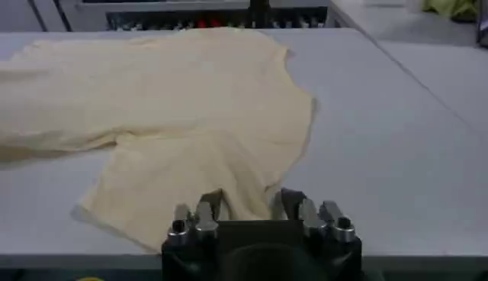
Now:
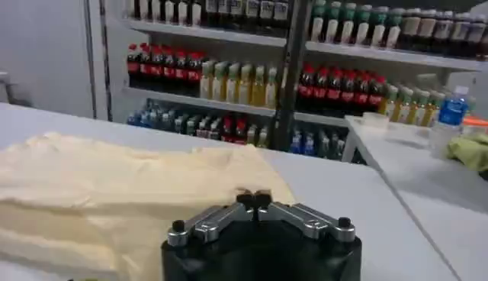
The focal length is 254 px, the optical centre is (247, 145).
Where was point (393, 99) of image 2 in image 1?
out of view
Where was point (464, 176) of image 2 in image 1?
[439, 22]
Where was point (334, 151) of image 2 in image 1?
hidden
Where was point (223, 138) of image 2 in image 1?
hidden
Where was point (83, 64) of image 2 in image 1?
out of view
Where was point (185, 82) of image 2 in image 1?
out of view
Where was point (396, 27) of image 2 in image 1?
out of view
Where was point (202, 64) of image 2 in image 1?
out of view
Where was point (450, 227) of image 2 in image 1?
[423, 59]
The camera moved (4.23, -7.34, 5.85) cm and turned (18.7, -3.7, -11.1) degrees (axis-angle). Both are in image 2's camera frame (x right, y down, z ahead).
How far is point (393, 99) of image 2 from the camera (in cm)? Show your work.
Match in image 1: out of view, so can't triangulate
Estimated depth ≈ 126.8 cm
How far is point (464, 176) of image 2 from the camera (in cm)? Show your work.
Match in image 1: (439, 22)
Lens distortion: small
Without the rotation = (439, 22) rotated by (-18.7, 3.7, 11.1) degrees = (462, 147)
Disparity in y = 147 - 176 = -29 px
Pixels from centre = 147 - 145 = 2 px
Depth = (focal length * move down - pixels from centre * move ahead) / disparity = (254 * (-7.34) - 2 * 5.85) / (-29) = (-1864.36 - 11.7) / (-29) = -1876.06 / (-29) = 64.7 cm
